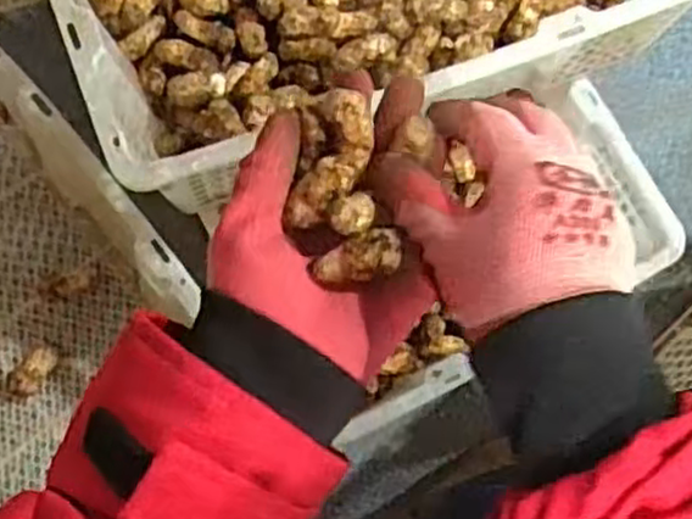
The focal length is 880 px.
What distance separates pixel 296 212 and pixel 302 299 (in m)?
0.039

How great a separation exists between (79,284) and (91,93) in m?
0.307

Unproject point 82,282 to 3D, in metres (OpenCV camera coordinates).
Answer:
(-0.251, 0.021, 0.838)

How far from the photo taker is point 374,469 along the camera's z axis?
840 mm

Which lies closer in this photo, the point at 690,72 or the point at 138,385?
the point at 138,385

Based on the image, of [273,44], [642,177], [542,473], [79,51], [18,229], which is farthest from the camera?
[18,229]

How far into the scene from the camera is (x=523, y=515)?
1.031ft

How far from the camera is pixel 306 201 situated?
1.262ft

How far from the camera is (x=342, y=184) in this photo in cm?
38.2

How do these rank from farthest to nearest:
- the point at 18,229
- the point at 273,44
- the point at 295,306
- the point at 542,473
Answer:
the point at 18,229
the point at 273,44
the point at 295,306
the point at 542,473

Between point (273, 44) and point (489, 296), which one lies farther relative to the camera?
point (273, 44)

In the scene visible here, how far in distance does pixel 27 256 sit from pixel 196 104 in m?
0.298

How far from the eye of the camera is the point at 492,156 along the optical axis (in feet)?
1.174

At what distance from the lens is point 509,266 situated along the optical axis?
33.5 centimetres

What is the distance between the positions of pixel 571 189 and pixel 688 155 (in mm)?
658

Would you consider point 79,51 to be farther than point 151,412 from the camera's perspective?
Yes

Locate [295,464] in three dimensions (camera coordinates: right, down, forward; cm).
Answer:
(-2.0, 7.9, 34.1)

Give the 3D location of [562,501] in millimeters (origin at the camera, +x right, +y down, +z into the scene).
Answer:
(72, 81, 298)

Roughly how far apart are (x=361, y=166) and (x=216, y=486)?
14.9 centimetres

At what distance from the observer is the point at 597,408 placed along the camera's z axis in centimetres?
31.2

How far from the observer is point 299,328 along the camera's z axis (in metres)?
0.368

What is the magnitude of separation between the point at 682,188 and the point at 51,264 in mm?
647

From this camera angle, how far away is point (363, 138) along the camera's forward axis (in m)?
0.385
